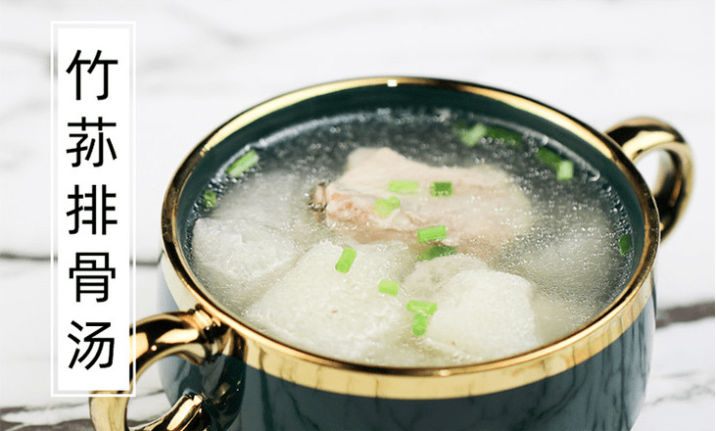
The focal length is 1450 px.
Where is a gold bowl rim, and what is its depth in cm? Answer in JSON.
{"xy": [416, 378], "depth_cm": 33.6}
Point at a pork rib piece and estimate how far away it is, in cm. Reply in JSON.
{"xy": [460, 211], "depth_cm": 40.4}
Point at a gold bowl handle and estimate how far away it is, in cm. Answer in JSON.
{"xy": [669, 166], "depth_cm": 44.0}
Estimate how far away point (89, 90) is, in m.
0.457
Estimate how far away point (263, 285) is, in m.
0.378
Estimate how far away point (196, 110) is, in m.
0.560
